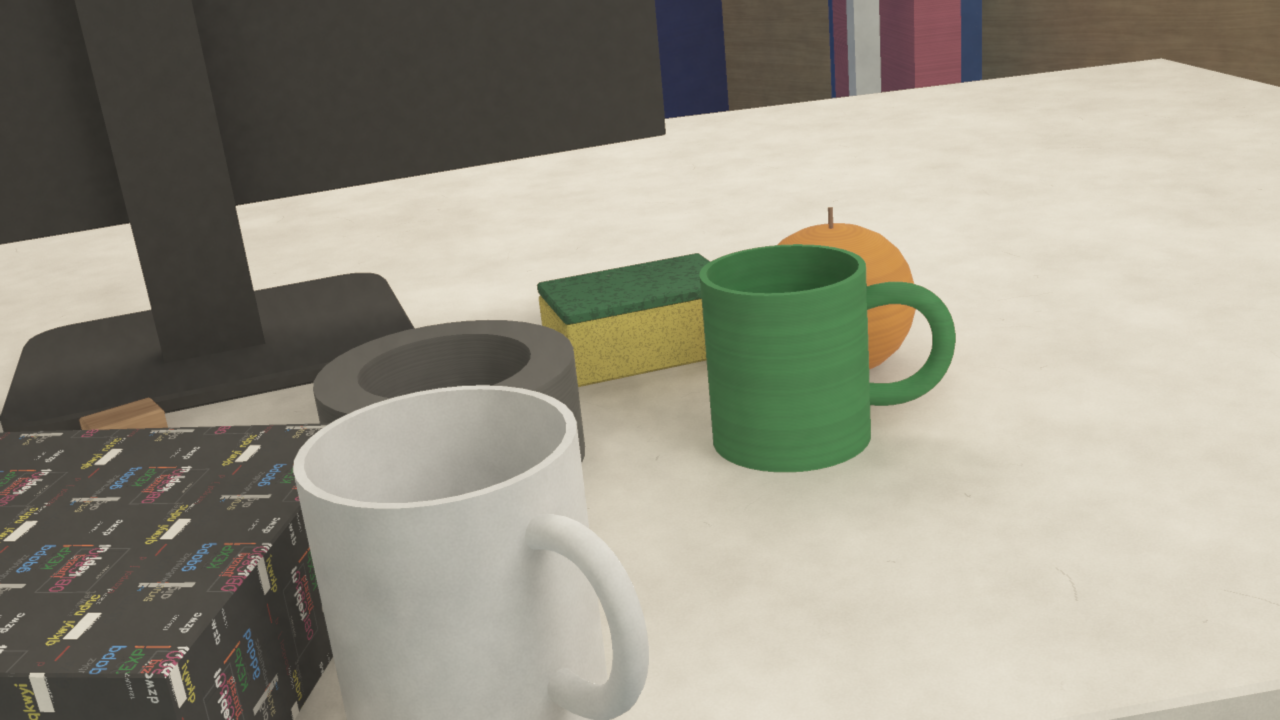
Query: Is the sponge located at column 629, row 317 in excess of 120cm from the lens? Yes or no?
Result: No
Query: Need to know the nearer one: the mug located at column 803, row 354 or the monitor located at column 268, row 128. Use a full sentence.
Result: Depth-wise, of the mug located at column 803, row 354 and the monitor located at column 268, row 128, the nearer is the mug.
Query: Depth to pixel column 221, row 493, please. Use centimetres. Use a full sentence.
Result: In this image, the depth of pixel column 221, row 493 is roughly 42.7cm.
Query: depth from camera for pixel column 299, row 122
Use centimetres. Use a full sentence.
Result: Pixel column 299, row 122 sits 71.3cm from the camera.
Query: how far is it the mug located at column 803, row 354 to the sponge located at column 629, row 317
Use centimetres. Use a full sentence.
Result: The actual distance between the mug located at column 803, row 354 and the sponge located at column 629, row 317 is close to 14.4cm.
